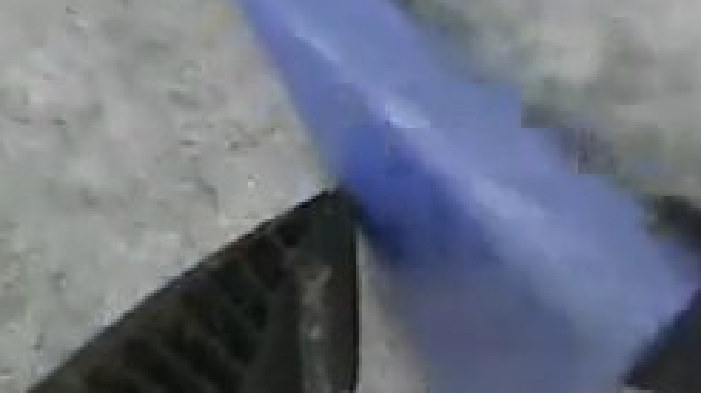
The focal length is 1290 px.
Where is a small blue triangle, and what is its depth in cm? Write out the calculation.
Position in the image: (565, 277)
Endpoints: (246, 19), (613, 385)
Size in the image = √((613 - 246)² + (385 - 19)²) = 518 px
Real size ≈ 4.4 cm
Distance from the camera = focal length × real size / size in the image = 1290 × 4.4 / 518 = 11.0 cm
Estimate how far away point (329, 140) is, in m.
0.116
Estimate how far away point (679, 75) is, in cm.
11.7
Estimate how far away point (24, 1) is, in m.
0.114
